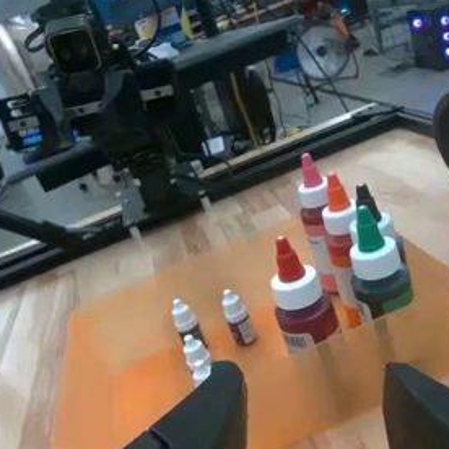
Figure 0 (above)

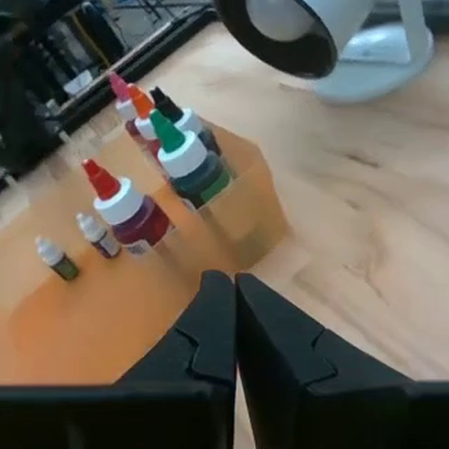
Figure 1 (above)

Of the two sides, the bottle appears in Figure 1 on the left.
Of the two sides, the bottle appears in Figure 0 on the right.
